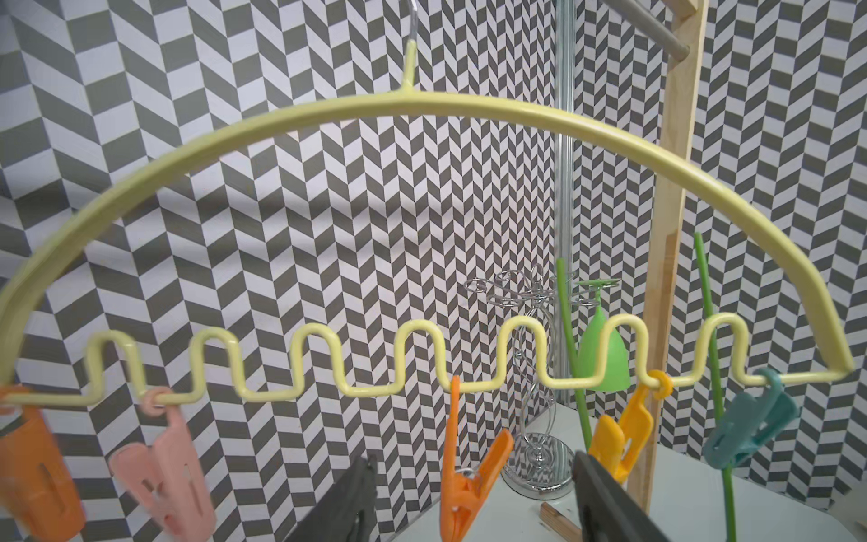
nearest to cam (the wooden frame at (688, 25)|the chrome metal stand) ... the wooden frame
